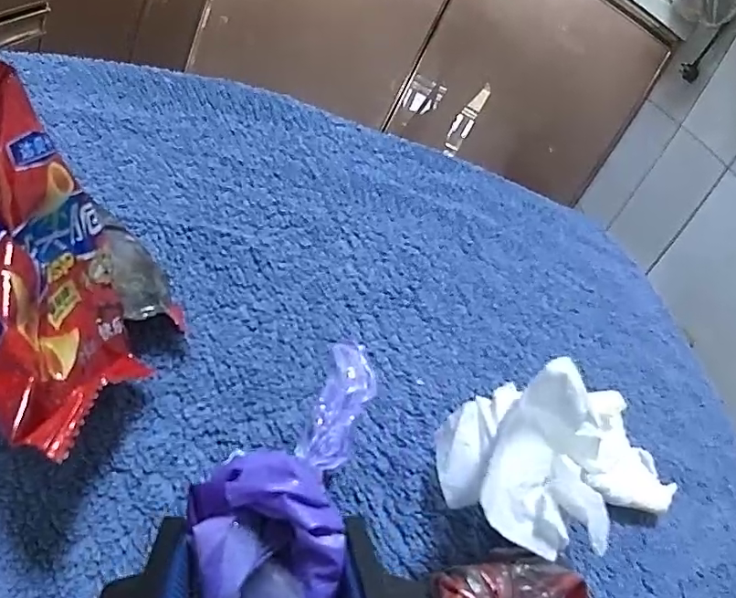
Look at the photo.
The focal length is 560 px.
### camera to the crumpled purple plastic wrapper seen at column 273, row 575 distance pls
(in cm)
The camera is 9.8 centimeters from the crumpled purple plastic wrapper seen at column 273, row 575.

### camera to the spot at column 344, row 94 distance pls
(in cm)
The camera is 114.2 centimeters from the spot at column 344, row 94.

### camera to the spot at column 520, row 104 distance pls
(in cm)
The camera is 111.3 centimeters from the spot at column 520, row 104.

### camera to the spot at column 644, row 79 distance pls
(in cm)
The camera is 103.4 centimeters from the spot at column 644, row 79.

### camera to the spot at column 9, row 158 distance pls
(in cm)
The camera is 9.8 centimeters from the spot at column 9, row 158.

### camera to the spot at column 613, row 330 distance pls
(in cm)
The camera is 32.8 centimeters from the spot at column 613, row 330.

